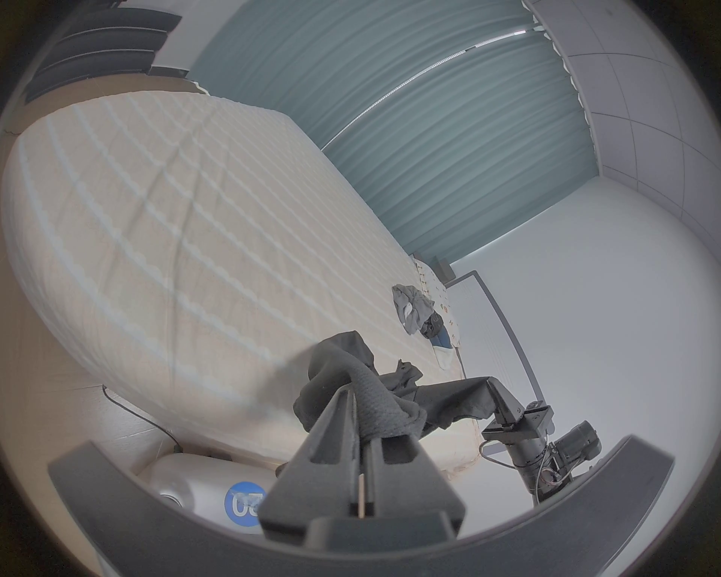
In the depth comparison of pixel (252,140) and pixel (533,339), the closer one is pixel (252,140).
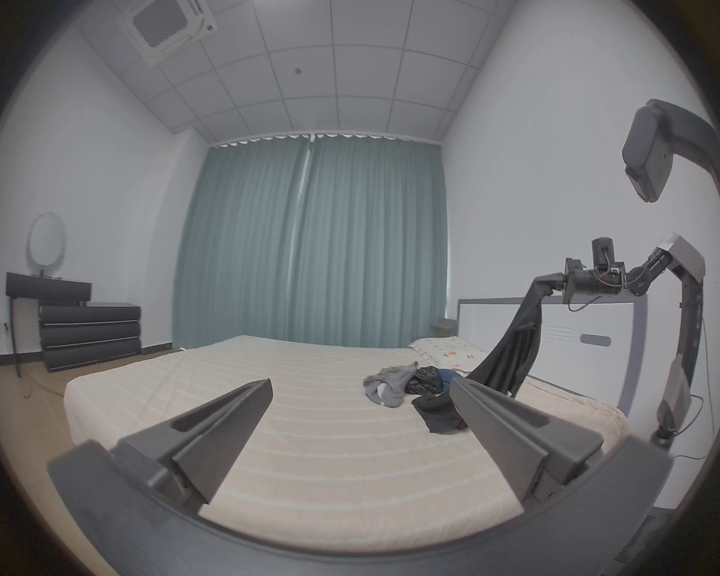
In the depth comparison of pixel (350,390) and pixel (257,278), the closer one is pixel (350,390).
